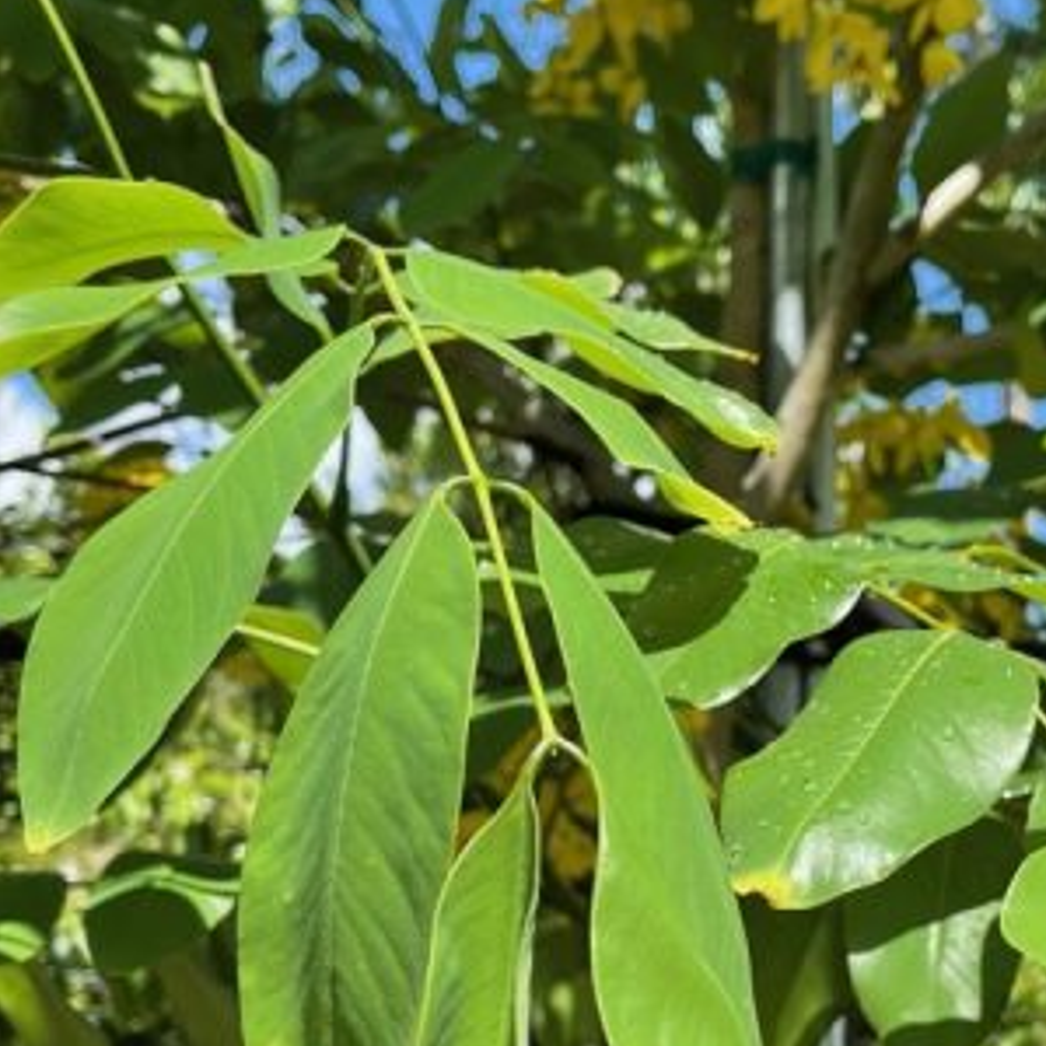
real distance the leaf stem at pixel (477,495) to the green leaf at pixel (683,988): 10 centimetres.
the green leaf at pixel (683,988) depth value: 61 centimetres.
